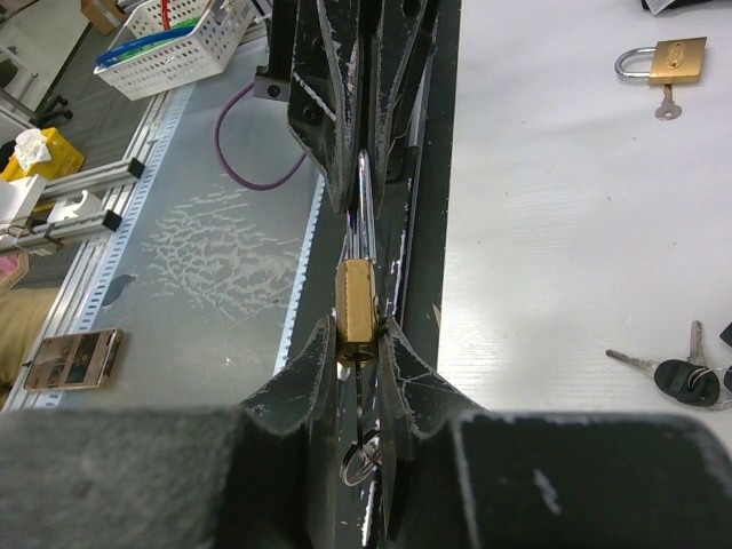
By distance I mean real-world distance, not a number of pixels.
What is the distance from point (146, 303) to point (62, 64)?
14.916ft

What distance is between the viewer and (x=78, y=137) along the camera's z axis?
301.4 cm

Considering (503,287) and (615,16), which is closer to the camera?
(503,287)

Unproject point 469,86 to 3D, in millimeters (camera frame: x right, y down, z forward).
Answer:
(124, -227, 533)

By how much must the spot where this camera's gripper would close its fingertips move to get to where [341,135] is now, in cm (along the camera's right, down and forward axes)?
(-0.7, -6.6, 0.7)

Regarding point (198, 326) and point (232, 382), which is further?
point (198, 326)

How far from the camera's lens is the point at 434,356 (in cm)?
40.4

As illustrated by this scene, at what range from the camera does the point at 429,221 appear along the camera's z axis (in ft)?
1.550

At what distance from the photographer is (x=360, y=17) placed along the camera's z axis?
17.9cm

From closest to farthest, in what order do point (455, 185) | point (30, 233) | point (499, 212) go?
1. point (499, 212)
2. point (455, 185)
3. point (30, 233)

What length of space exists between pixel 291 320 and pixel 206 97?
1.704 ft

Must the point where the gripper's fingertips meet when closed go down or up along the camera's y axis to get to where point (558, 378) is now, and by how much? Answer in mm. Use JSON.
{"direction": "down", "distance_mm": 63}

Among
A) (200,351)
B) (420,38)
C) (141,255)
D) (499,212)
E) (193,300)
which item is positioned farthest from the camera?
(141,255)

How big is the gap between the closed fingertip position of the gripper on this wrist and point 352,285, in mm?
23

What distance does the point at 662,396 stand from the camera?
1.024ft

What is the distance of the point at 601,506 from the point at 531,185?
0.442 meters

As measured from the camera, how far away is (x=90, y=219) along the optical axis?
71.6cm

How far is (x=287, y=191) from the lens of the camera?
57.9cm

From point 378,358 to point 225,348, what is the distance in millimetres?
409

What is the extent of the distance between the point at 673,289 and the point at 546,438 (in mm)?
379

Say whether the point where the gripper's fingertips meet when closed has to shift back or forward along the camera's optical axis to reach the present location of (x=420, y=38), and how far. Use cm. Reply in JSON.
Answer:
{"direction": "forward", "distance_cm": 4.4}

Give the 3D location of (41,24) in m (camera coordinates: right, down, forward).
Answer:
(-3.008, -2.333, 4.110)

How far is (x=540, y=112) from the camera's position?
0.469m

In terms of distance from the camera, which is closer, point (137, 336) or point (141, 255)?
point (137, 336)

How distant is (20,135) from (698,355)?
3.573 meters

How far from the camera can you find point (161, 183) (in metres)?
0.721

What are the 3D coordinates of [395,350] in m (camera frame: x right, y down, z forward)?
(0.007, 0.018, 0.110)
